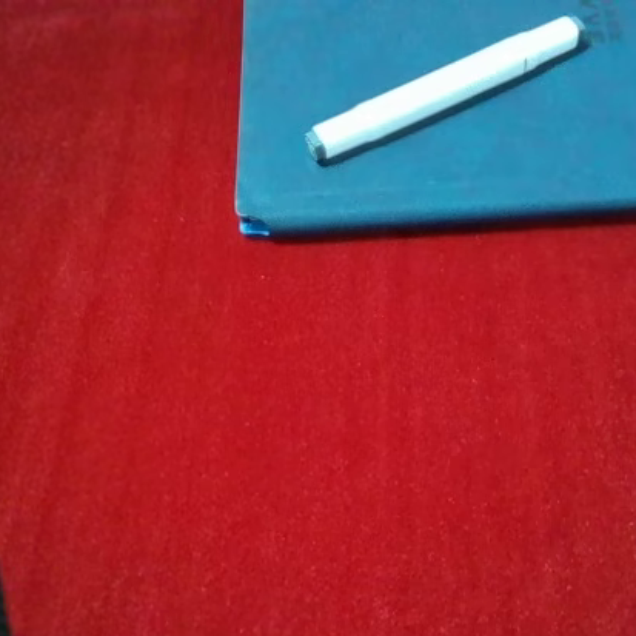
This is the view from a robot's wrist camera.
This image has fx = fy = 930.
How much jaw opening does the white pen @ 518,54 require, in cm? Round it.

approx. 2 cm

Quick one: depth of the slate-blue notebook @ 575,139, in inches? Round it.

approx. 18 in

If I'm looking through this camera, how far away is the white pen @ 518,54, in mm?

approx. 458 mm

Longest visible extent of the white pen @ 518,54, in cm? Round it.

approx. 15 cm

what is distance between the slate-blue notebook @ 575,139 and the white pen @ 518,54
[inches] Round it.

approx. 2 in

